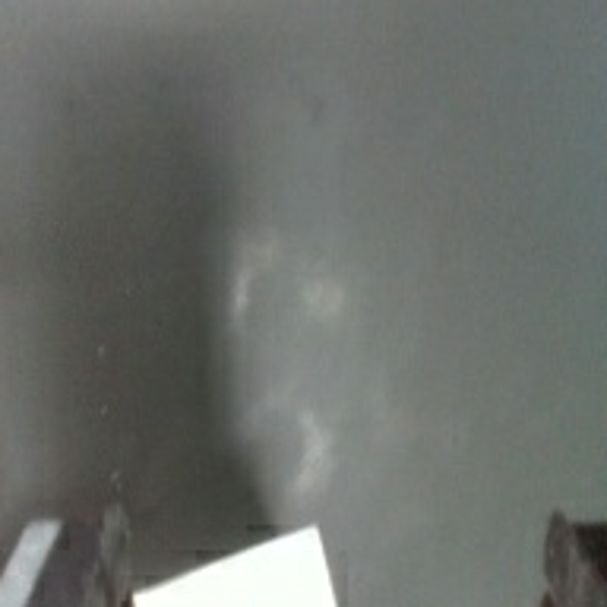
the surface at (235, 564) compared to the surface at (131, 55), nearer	The surface at (131, 55).
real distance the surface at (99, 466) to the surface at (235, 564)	55mm.
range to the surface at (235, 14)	136mm.
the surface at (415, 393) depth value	194mm.
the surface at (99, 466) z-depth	162mm.
